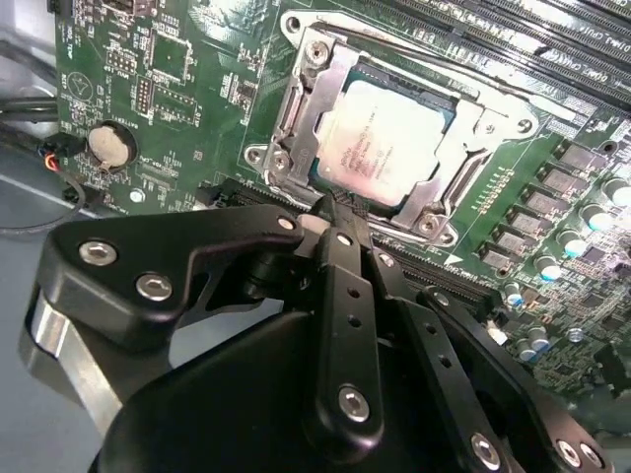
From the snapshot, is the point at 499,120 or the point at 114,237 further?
the point at 499,120

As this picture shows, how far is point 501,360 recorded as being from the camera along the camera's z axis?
0.099 meters

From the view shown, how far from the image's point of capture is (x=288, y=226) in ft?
0.380

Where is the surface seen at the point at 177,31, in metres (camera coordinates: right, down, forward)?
(-0.053, -0.080, 0.153)

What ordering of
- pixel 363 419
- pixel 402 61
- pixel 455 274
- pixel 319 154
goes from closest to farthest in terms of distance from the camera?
pixel 363 419 → pixel 402 61 → pixel 319 154 → pixel 455 274

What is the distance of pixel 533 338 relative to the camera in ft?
0.622

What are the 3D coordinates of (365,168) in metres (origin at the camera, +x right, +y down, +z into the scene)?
(0.021, -0.027, 0.159)

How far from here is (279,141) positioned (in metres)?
0.163

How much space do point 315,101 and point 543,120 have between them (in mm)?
85

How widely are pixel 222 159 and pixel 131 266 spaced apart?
11.6 cm

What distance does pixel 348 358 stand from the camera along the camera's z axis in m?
0.071

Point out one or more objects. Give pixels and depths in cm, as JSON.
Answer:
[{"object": "cpu cover", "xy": [296, 106], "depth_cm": 15.3}, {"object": "coin battery", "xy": [108, 146], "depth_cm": 18.0}]

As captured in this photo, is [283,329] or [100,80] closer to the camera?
[283,329]

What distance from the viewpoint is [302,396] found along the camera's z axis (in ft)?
0.219

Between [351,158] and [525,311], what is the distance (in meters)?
0.116

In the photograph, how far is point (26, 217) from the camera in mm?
188

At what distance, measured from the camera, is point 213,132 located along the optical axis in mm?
173

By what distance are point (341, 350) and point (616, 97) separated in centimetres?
13.5
